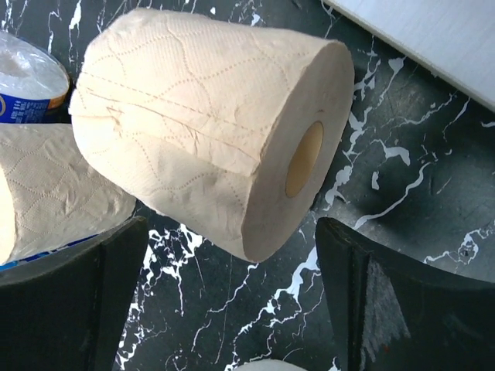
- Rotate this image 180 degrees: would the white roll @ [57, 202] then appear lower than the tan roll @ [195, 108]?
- no
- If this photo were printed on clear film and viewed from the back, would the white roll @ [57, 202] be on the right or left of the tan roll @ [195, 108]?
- right
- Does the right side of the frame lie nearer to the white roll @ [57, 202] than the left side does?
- no
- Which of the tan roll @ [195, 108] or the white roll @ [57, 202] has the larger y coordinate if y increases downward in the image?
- the white roll
